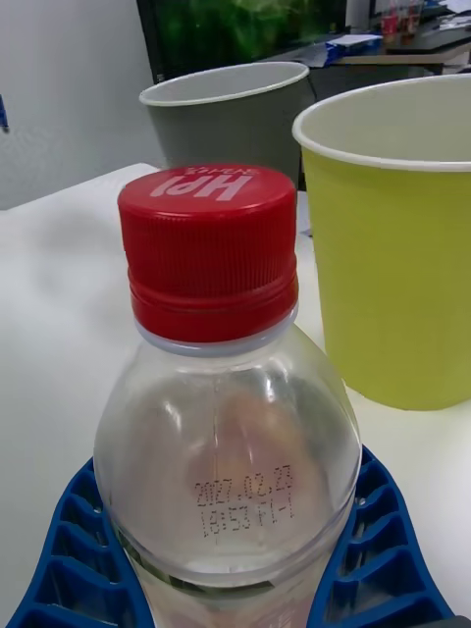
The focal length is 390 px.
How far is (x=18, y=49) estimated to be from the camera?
5.006 ft

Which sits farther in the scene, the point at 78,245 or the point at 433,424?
the point at 78,245

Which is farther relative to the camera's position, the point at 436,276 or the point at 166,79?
the point at 166,79

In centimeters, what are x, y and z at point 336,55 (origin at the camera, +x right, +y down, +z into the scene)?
(53.4, -133.9, 194.9)

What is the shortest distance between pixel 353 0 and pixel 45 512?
8.408ft

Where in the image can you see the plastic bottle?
(226, 441)

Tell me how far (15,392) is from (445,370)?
44.0cm

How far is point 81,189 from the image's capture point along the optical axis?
94.4 cm

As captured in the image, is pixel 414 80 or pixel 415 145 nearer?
pixel 414 80

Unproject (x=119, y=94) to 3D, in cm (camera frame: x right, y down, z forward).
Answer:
(-53.3, -105.6, 181.2)

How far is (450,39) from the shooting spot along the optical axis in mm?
1736

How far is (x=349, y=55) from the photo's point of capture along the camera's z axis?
194.7 cm

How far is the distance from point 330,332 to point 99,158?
1.875 m

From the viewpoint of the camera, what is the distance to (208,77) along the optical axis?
550mm

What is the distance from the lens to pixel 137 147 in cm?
197.9

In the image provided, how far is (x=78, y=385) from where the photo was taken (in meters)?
0.435

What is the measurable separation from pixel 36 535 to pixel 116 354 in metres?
0.206

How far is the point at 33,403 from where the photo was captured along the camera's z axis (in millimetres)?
420
